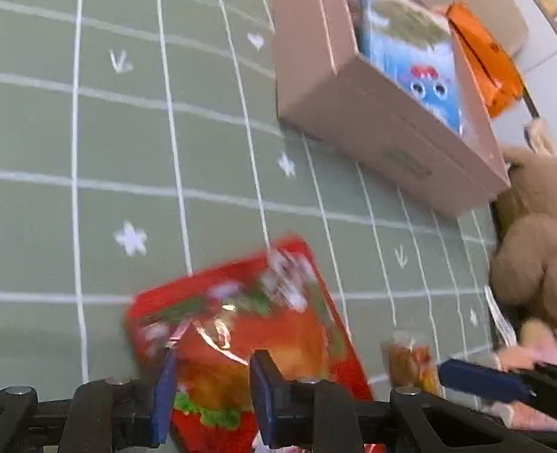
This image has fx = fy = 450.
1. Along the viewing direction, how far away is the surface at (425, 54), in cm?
33.1cm.
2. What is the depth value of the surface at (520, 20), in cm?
110.4cm.
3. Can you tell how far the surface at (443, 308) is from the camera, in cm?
32.8cm.
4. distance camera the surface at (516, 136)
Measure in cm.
115.6cm.
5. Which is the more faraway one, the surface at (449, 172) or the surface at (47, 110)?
The surface at (449, 172).
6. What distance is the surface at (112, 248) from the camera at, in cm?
17.5cm.
